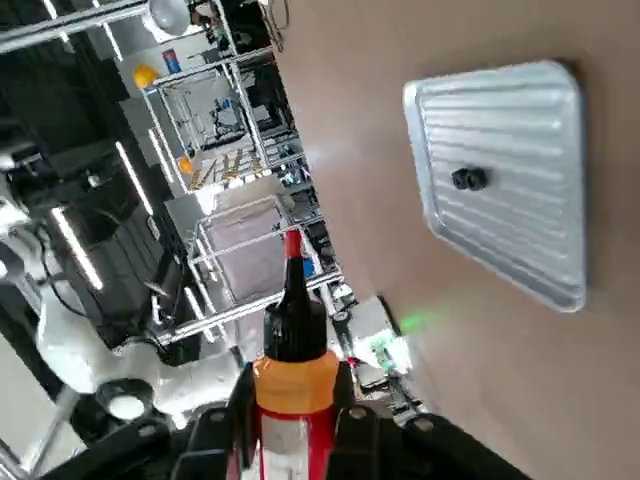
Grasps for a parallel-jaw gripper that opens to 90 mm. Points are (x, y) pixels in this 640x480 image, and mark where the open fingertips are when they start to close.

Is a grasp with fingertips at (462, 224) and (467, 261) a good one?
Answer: Yes

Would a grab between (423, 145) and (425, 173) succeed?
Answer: No

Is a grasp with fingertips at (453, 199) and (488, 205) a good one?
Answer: No

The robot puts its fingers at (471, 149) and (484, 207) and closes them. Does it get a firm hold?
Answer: Yes

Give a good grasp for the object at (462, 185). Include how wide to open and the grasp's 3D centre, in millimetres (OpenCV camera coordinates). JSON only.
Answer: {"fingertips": [[467, 158], [476, 197]], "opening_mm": 42, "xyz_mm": [155, -66, 399]}

